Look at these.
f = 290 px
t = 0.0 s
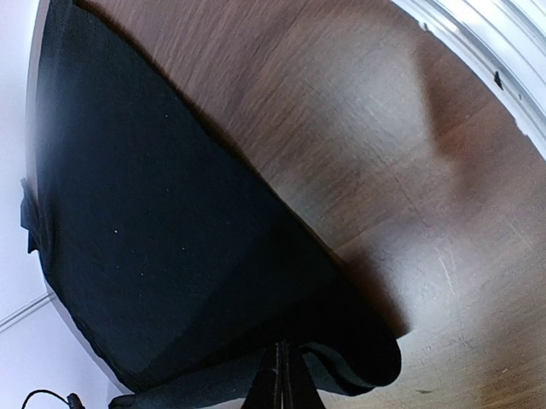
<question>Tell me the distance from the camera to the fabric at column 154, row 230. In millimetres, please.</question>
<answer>About 203mm</answer>
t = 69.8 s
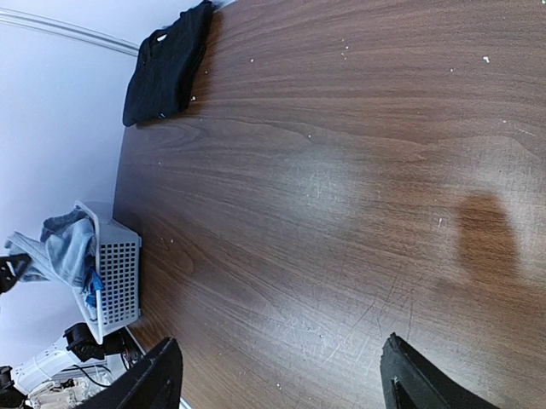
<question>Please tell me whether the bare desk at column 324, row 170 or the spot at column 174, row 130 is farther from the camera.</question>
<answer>The spot at column 174, row 130</answer>
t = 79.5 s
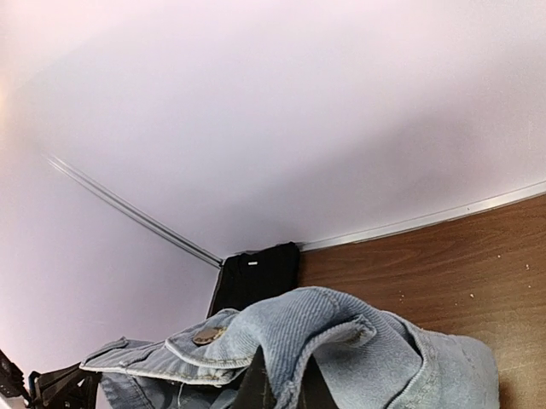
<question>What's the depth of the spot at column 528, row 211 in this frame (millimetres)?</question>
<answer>About 391mm</answer>
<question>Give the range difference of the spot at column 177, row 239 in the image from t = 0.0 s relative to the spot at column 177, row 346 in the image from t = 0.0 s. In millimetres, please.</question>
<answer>About -57mm</answer>
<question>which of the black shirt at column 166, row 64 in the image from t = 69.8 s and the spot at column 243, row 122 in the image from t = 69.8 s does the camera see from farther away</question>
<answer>The black shirt at column 166, row 64 in the image from t = 69.8 s</answer>
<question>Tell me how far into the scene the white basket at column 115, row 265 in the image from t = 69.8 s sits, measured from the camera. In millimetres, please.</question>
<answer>About 479mm</answer>
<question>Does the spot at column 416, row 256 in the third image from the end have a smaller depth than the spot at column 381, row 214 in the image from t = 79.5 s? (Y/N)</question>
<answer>Y</answer>
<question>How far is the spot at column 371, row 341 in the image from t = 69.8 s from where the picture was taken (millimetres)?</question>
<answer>About 222mm</answer>
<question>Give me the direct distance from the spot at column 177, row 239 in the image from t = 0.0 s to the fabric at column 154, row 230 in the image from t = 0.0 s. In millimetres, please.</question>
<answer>About 25mm</answer>
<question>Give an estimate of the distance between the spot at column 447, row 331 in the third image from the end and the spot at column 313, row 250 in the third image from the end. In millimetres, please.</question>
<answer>About 84mm</answer>
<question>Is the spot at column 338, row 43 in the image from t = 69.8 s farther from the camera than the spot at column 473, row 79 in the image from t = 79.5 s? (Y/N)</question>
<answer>N</answer>
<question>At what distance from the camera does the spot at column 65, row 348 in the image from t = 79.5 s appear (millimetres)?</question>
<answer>About 568mm</answer>
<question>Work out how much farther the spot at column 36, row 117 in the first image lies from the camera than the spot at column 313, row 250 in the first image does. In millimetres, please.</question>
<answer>About 139mm</answer>
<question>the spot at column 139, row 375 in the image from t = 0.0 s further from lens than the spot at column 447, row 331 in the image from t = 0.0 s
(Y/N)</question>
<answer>Y</answer>
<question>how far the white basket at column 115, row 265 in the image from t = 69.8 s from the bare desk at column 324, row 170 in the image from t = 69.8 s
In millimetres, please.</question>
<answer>About 434mm</answer>
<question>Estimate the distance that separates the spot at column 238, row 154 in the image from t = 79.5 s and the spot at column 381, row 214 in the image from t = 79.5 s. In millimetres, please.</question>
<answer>About 327mm</answer>
